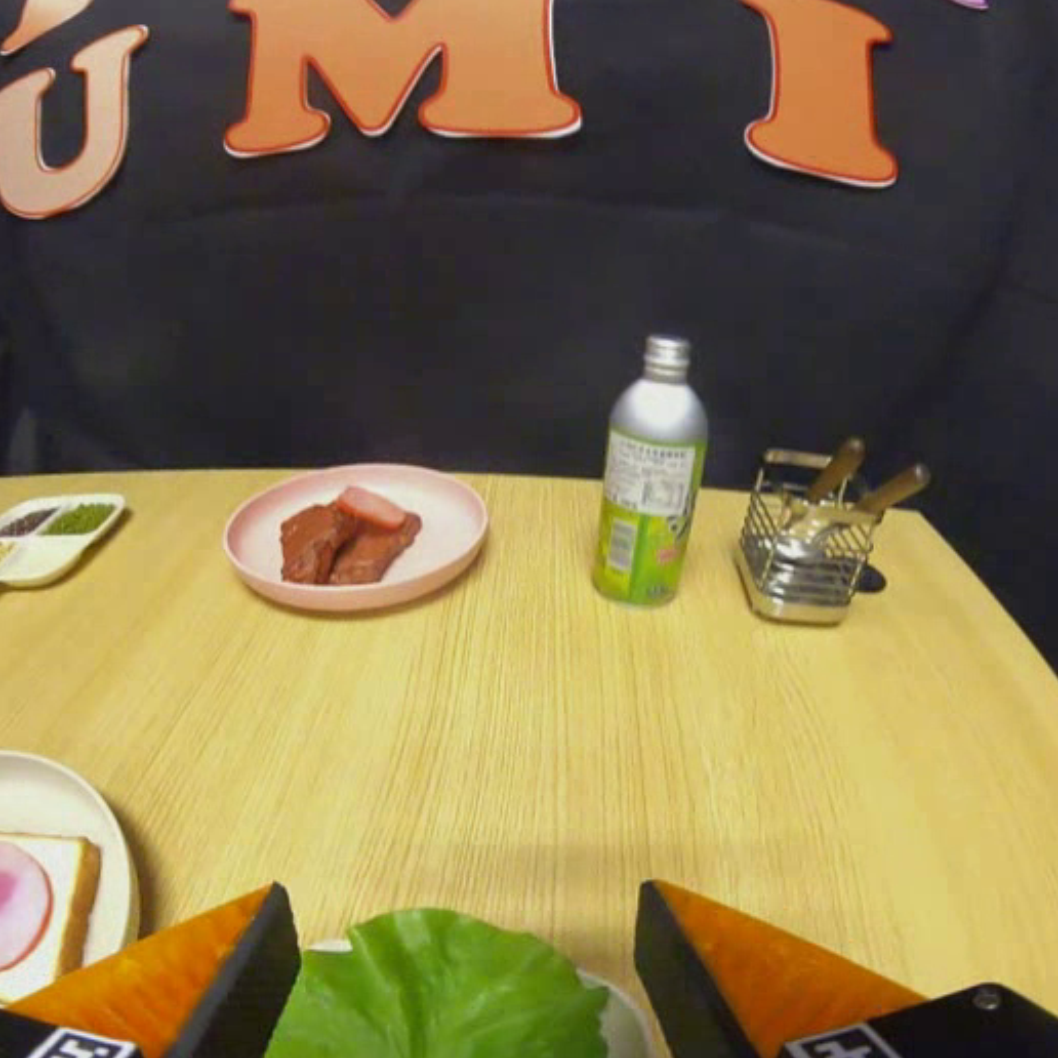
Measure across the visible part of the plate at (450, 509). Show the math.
True size ≈ 20.0 cm
Edge pixels: (226, 549), (486, 526)
Apparent size = sqrt((486 - 226)^2 + (549 - 526)^2) = 261 px
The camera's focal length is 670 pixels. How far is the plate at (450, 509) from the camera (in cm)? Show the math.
Distance from the camera = focal length * true size / apparent size = 670 * 20.0 / 261 = 51.3 cm
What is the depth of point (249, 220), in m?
0.56
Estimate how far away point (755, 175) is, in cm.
43.0
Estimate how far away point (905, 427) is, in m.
0.56
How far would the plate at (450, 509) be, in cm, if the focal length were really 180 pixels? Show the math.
Distance from the camera = focal length * true size / apparent size = 180 * 20.0 / 261 = 13.8 cm
